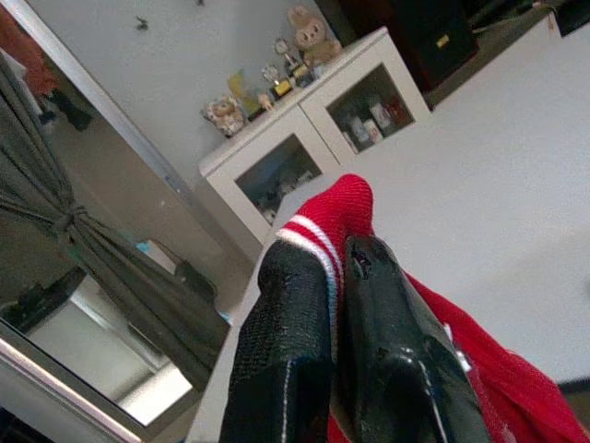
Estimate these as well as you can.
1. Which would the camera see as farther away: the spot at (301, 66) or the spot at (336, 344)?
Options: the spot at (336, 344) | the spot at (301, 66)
the spot at (301, 66)
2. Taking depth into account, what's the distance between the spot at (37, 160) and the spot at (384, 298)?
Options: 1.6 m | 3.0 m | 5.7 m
1.6 m
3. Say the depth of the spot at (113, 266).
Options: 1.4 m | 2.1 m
1.4 m
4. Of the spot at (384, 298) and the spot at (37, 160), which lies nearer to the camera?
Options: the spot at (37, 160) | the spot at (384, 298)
the spot at (384, 298)
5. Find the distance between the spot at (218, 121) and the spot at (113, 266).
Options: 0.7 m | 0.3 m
0.7 m
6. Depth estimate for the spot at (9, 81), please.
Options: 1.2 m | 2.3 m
1.2 m
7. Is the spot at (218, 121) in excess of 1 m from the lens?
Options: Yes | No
Yes
